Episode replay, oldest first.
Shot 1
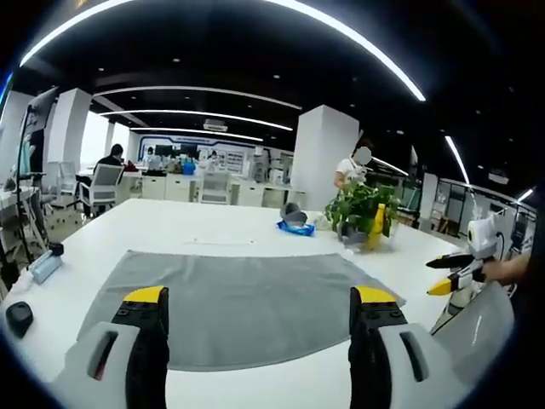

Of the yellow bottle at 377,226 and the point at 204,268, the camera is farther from the yellow bottle at 377,226.
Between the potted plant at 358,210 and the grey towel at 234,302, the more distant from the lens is the potted plant.
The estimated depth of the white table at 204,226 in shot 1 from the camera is 0.726 meters.
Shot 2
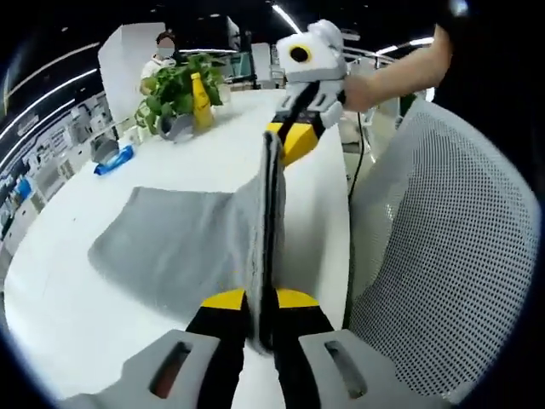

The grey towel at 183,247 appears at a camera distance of 0.211 meters.
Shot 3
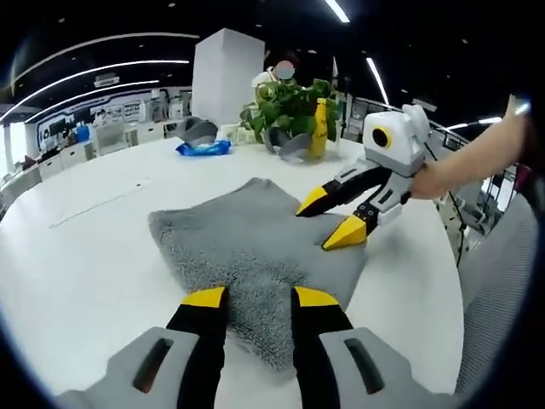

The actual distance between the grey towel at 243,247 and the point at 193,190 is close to 0.203 meters.
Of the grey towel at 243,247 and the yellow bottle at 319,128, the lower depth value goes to the grey towel.
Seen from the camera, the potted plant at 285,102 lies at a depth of 0.516 meters.
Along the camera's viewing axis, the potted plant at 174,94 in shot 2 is 0.466 meters out.
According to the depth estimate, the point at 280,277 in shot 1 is 0.434 meters from the camera.
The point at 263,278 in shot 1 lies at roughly 0.421 meters from the camera.
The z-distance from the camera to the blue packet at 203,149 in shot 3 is 0.506 meters.
